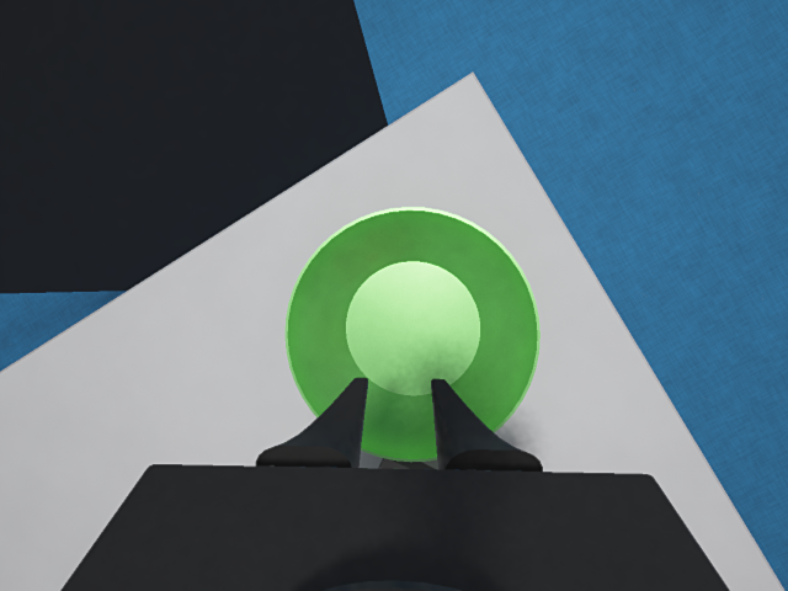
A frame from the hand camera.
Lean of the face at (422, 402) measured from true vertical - 44 degrees
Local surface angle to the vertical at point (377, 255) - 42 degrees
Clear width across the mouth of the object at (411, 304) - 0.137 meters
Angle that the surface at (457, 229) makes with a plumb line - 30 degrees
